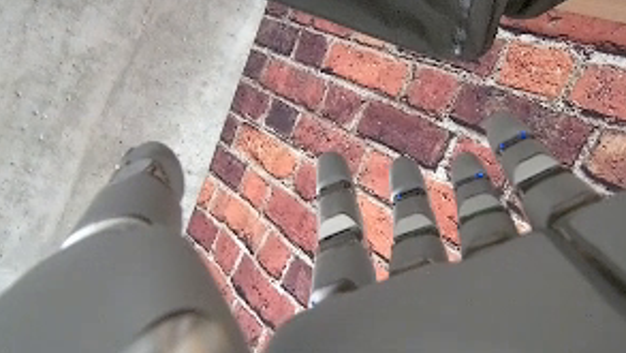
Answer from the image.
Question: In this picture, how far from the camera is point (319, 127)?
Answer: 861 mm

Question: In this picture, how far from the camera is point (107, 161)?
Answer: 1050 mm

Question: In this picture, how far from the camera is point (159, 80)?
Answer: 1049 mm

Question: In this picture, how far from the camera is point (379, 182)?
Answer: 733 mm

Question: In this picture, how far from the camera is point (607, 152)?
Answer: 516 mm

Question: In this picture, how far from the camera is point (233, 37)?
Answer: 1116 mm

